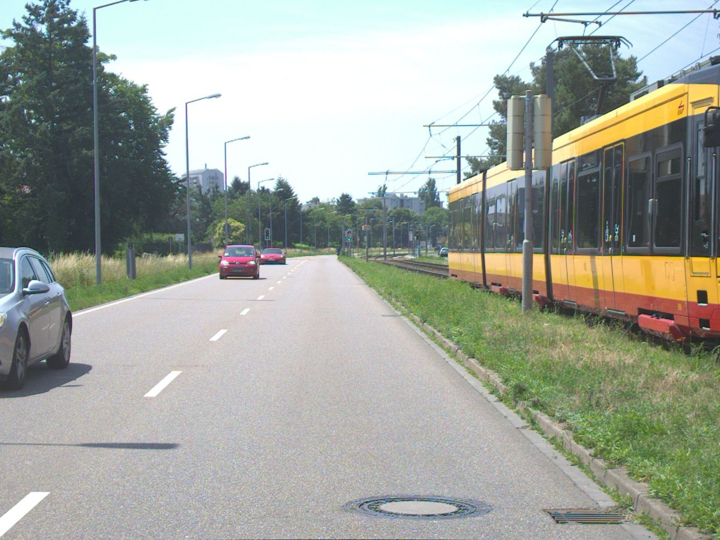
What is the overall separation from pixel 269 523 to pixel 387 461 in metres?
2.62

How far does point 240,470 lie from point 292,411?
3.67 m

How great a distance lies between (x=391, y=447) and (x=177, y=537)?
3.97 m

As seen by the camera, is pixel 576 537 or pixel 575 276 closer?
pixel 576 537

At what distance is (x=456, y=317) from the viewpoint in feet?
87.5

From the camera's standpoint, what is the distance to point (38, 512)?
893 centimetres

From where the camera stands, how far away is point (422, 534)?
326 inches

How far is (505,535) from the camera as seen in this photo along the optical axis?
830 centimetres

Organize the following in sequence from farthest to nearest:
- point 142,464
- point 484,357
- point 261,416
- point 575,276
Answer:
point 575,276, point 484,357, point 261,416, point 142,464

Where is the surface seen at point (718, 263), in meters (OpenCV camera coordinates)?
(4.00, -0.07, 17.22)

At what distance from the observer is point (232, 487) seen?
9.86 metres

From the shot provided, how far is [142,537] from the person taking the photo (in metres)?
8.11

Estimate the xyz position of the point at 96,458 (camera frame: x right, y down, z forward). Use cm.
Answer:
(-190, 135, 1109)

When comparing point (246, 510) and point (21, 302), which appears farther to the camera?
point (21, 302)

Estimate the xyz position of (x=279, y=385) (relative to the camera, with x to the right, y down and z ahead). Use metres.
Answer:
(-0.88, 1.27, 16.93)

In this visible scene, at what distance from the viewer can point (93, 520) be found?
8638 mm

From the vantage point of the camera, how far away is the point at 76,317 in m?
18.4

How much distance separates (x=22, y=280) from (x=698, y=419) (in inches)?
372

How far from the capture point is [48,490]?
9.70 m

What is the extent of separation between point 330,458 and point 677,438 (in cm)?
248

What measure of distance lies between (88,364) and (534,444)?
874cm

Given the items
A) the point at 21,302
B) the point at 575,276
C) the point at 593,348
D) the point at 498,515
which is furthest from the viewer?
the point at 575,276

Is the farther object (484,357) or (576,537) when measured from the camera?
(484,357)
